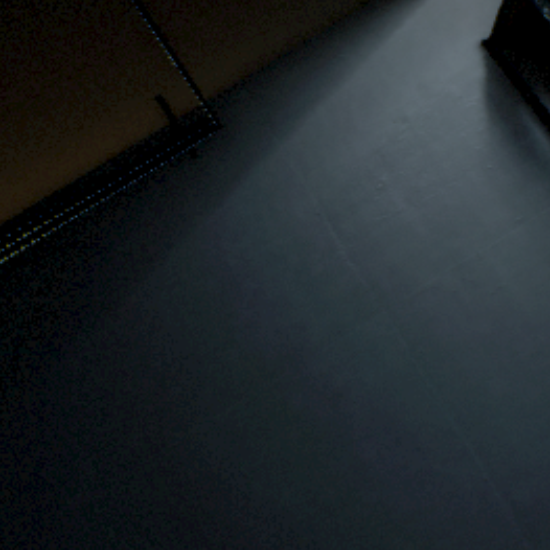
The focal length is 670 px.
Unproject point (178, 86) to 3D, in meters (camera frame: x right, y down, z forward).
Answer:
(-0.41, -0.82, 2.82)

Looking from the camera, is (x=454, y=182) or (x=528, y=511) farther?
(x=454, y=182)

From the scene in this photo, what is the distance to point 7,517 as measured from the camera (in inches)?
117

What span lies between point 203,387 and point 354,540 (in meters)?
0.84

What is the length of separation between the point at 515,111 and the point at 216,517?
6.95 feet

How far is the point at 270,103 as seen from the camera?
3.03 metres

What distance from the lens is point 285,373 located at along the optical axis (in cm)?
288

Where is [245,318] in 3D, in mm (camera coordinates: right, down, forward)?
(-122, 169, 2930)

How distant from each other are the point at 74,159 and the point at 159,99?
474 mm

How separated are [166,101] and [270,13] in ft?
1.98

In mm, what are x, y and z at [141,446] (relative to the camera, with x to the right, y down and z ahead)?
(-550, 686, 2933)

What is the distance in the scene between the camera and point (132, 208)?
10.0 ft

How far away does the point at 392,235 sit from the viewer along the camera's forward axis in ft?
9.44

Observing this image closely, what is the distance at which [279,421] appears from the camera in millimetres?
2862

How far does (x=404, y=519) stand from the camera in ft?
9.02

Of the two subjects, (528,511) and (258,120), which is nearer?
(528,511)

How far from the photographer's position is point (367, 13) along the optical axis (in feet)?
9.88

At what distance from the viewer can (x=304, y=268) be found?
2.92 meters

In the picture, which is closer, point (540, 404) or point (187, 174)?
point (540, 404)

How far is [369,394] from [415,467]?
32cm

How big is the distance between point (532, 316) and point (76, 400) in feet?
6.38
